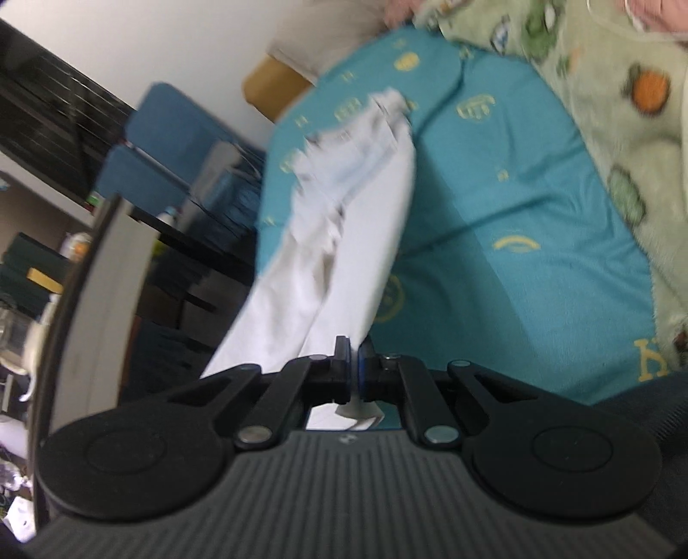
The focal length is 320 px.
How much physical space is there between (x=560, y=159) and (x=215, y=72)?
1.353m

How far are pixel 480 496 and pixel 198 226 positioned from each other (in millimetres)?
1331

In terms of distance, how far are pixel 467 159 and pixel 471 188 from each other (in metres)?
0.067

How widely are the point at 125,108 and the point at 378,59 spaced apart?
48.67 inches

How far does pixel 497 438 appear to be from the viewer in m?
0.053

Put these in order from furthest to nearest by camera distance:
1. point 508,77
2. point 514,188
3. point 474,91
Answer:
point 474,91 → point 508,77 → point 514,188

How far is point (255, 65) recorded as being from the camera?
111.7 cm

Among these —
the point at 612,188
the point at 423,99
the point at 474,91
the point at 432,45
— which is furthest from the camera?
the point at 432,45

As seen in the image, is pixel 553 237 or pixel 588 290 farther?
pixel 553 237

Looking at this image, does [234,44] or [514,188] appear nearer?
[514,188]

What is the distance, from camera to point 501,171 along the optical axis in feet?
1.297

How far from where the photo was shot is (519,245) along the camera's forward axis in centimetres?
32.6

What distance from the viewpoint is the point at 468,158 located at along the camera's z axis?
17.53 inches

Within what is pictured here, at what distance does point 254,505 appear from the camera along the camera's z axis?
39 millimetres

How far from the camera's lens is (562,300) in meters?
0.271

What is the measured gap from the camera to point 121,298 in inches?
27.28

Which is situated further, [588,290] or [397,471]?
[588,290]

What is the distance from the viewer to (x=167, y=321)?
170.7 cm

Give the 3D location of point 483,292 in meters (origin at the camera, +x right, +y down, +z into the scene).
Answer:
(0.147, 0.027, 0.329)

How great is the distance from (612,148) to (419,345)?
1.037ft

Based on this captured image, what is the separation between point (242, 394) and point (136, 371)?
137.0 cm

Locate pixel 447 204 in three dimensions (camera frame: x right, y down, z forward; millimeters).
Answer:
(133, -85, 413)

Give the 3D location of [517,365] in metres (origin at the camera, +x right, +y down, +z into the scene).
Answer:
(0.165, 0.096, 0.274)
